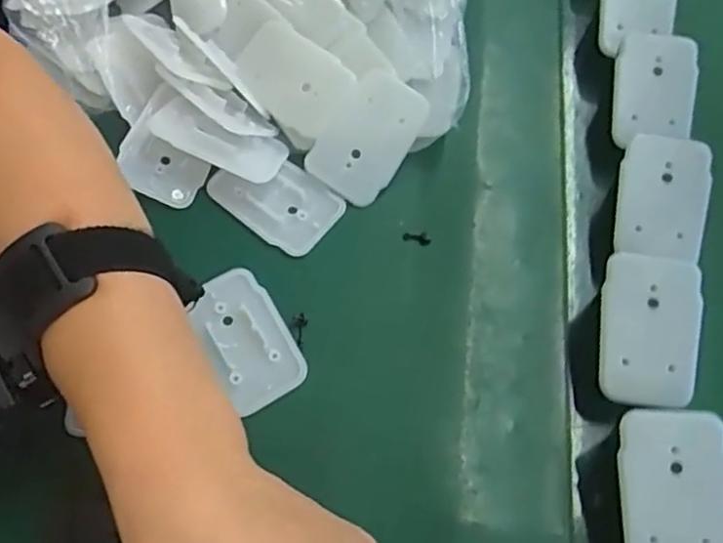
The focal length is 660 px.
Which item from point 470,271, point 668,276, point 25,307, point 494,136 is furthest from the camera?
point 494,136

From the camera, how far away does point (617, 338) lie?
0.996 ft

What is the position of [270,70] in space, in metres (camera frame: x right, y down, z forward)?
(-0.050, -0.109, 0.362)

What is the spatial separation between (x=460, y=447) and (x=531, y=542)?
0.048m

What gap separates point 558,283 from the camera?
1.111 feet

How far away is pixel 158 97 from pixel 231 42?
0.182 feet

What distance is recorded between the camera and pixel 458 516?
28.7 cm

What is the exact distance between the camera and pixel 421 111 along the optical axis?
0.357 meters

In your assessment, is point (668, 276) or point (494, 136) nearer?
point (668, 276)

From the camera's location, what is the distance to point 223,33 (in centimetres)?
38.4

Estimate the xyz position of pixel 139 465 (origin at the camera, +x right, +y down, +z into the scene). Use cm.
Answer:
(-7.0, 6.1, 20.8)

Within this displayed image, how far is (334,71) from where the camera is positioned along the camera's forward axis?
35.6 centimetres

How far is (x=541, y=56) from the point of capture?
0.417 metres

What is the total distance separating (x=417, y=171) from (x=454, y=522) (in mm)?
179

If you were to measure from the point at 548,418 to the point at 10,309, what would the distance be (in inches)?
9.08

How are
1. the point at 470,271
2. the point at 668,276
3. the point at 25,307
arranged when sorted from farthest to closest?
the point at 470,271 → the point at 668,276 → the point at 25,307

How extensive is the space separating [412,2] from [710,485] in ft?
0.918

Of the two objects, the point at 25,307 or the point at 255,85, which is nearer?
the point at 25,307

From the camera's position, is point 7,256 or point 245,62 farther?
point 245,62

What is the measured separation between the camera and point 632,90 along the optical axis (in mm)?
357

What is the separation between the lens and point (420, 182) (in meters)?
0.360

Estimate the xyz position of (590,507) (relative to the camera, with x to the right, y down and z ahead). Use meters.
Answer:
(0.106, 0.109, 0.306)

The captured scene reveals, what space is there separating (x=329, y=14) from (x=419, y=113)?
7.3 centimetres
